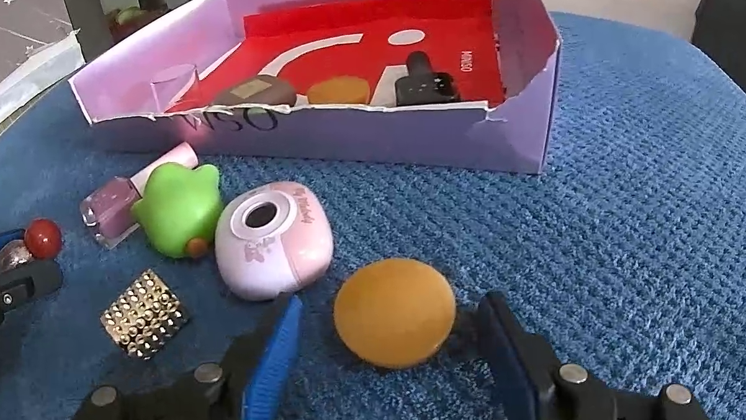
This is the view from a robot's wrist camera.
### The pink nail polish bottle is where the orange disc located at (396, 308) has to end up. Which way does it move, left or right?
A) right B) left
B)

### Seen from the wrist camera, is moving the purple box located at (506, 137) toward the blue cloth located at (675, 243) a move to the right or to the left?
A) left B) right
B)

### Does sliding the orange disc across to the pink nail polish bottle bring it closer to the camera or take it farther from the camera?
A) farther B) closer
A)

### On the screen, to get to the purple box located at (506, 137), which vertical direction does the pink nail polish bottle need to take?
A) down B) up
B)

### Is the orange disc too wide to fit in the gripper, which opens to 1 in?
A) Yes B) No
A)

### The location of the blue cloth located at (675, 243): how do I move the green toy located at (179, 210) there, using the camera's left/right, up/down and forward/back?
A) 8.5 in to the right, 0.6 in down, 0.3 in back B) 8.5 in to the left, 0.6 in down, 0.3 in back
A)

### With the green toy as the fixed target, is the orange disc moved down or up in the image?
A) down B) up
B)

